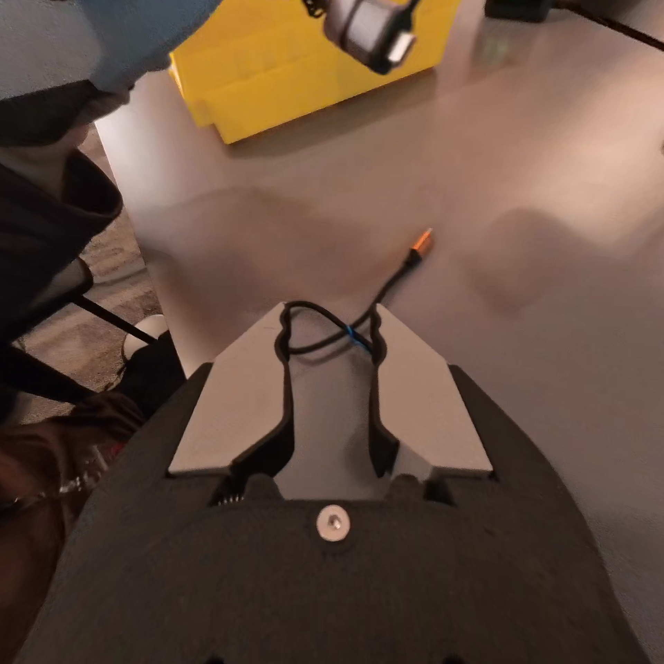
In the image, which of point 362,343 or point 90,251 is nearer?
point 362,343

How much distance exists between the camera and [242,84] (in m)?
0.26

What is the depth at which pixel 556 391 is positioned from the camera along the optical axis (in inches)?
7.08

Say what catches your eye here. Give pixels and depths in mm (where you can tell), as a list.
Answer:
- yellow bin [305, 68]: 267 mm
- black usb-c cable [336, 338]
- orange connector [421, 245]: 222 mm

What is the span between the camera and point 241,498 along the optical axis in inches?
2.56

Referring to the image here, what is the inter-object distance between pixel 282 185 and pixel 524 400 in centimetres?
26.8

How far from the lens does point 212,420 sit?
7.3 centimetres

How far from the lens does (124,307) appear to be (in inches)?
45.13

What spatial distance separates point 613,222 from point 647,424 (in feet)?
0.53

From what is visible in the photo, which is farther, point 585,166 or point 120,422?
point 120,422

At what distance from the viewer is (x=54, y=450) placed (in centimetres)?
24.8

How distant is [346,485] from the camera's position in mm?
168

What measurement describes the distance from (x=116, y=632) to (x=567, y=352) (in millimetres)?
244

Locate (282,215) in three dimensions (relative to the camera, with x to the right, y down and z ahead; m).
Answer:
(-0.045, -0.106, 0.254)

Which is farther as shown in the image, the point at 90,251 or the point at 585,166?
the point at 90,251

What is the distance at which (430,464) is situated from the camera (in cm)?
6.3

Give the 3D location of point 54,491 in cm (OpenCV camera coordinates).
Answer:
(-22.3, 12.8, 22.3)

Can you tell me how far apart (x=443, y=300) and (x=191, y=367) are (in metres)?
0.19
